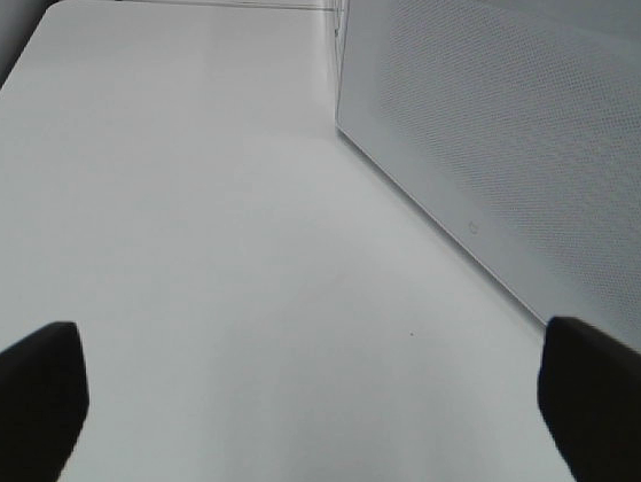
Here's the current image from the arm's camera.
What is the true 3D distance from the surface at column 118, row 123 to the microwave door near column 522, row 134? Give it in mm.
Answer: ~374 mm
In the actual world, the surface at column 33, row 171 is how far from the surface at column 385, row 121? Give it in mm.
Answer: ~311 mm
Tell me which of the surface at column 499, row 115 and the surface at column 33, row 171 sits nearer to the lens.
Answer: The surface at column 499, row 115
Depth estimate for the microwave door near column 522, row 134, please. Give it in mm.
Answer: ~356 mm
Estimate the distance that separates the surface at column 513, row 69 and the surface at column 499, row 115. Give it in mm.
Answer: ~33 mm
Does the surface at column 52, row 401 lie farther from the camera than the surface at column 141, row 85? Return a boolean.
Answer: False
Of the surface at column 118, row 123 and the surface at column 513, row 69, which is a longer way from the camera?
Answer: The surface at column 118, row 123
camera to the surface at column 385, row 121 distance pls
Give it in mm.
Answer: ~478 mm
